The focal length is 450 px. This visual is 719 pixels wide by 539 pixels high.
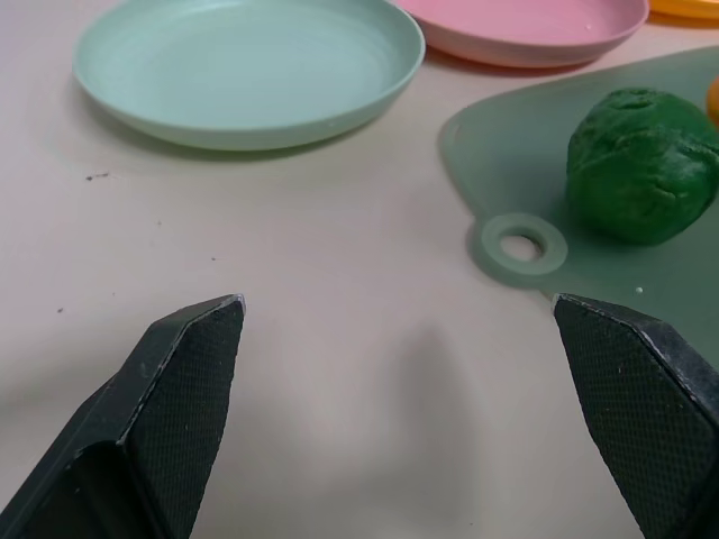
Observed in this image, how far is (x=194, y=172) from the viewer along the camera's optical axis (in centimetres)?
21.2

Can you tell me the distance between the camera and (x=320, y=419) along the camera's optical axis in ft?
0.44

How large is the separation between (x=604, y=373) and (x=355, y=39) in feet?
0.92

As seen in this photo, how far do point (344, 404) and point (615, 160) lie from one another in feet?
0.42

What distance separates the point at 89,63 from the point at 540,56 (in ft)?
0.86

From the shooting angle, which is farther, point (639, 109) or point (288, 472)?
point (639, 109)

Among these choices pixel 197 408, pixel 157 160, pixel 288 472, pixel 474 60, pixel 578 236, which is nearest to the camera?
pixel 197 408

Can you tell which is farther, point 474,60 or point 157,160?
point 474,60

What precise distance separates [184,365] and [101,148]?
195 millimetres

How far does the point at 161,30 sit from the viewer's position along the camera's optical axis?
0.29 meters

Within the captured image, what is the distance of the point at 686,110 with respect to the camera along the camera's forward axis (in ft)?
0.50

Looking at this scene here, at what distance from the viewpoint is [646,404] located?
0.07m

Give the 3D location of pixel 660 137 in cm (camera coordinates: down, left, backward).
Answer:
(-4.6, -10.2, -14.9)

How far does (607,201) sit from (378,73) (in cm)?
16.0

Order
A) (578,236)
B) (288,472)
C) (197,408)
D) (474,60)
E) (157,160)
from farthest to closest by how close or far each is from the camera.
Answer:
(474,60)
(157,160)
(578,236)
(288,472)
(197,408)

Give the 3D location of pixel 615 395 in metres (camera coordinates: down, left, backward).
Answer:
(0.022, -0.045, -0.077)

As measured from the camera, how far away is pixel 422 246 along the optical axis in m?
0.18

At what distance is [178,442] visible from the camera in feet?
0.22

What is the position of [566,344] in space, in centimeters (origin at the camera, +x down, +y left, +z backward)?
(1.6, -4.5, -9.6)

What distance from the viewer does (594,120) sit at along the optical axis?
0.543 feet

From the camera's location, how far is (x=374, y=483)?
0.402 ft

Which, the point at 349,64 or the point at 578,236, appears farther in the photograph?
the point at 349,64

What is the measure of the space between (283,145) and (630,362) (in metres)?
0.18
